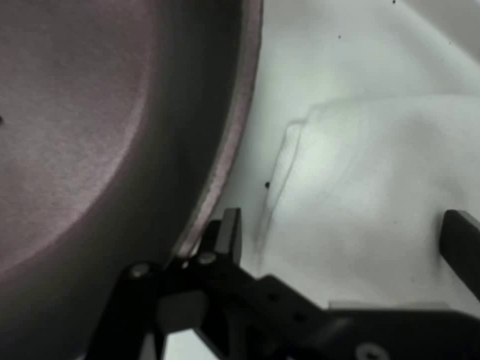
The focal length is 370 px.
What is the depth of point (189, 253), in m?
0.12
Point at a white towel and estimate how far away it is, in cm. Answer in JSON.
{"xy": [391, 160], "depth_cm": 17.0}
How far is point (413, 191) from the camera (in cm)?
17.0
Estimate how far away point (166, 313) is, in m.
0.11
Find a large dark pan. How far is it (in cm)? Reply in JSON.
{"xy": [111, 80], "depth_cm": 16.2}
